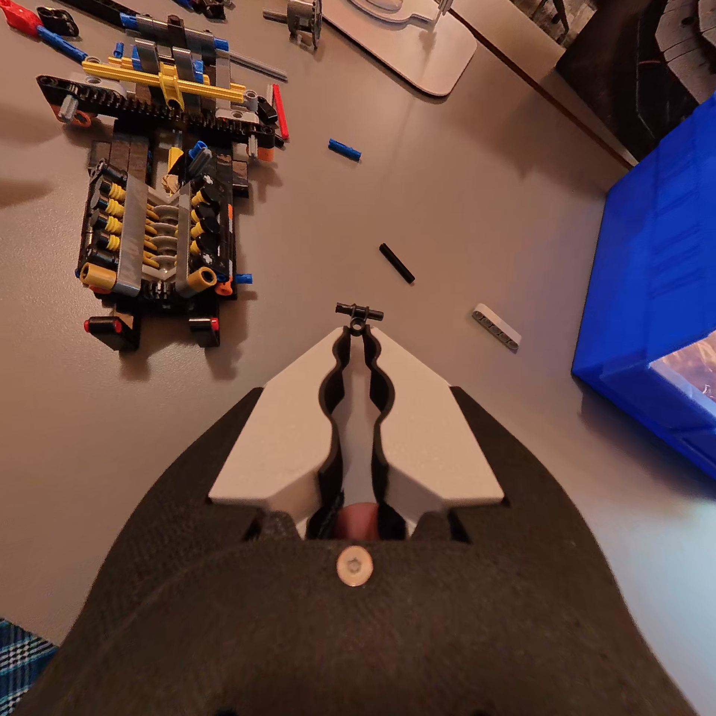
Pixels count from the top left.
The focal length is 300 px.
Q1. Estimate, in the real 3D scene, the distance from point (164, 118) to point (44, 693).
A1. 210 mm

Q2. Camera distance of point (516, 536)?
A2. 57 mm

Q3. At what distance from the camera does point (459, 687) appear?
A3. 38 mm

